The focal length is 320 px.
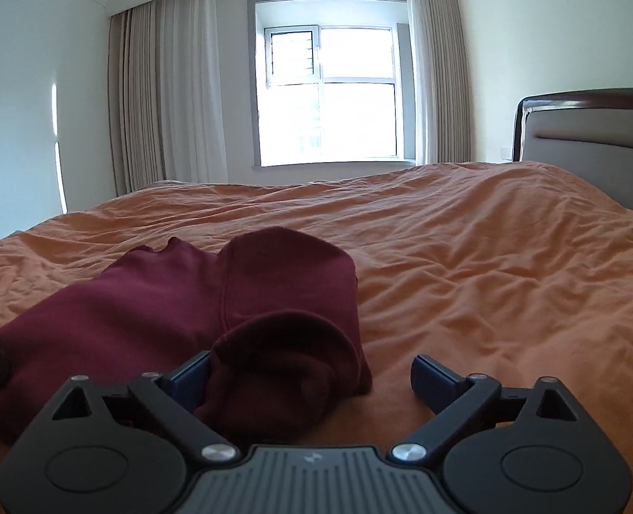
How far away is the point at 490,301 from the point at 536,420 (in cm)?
21.5

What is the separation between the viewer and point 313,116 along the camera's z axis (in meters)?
3.185

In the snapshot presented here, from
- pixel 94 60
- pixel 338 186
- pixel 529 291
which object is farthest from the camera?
pixel 94 60

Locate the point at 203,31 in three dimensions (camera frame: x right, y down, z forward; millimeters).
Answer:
(-1003, -2050, 2264)

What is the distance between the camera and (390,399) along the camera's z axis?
14.1cm

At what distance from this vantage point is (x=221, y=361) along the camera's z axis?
0.407 feet

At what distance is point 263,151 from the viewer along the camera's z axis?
2768 mm

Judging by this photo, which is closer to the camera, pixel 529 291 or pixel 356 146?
pixel 529 291

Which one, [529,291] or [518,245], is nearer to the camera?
[529,291]

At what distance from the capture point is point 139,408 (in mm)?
70

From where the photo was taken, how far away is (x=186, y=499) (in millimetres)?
39

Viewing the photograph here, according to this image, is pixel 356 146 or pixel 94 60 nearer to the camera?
pixel 94 60

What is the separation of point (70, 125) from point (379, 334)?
2839mm

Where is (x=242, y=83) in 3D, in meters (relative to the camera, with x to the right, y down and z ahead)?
(-0.656, -1.562, 2.553)

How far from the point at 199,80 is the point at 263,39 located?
949 millimetres

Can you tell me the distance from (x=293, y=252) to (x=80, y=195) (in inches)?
105.92

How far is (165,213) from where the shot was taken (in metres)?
0.652

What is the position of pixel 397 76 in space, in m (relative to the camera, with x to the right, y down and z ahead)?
(0.857, -1.948, 3.008)

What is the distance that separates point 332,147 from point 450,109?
1.291 m

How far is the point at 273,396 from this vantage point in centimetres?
11.9

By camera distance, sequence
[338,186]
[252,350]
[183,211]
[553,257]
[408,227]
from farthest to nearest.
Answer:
[338,186], [183,211], [408,227], [553,257], [252,350]

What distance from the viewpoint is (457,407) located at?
7.1 cm

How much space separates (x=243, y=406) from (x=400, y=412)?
71 mm
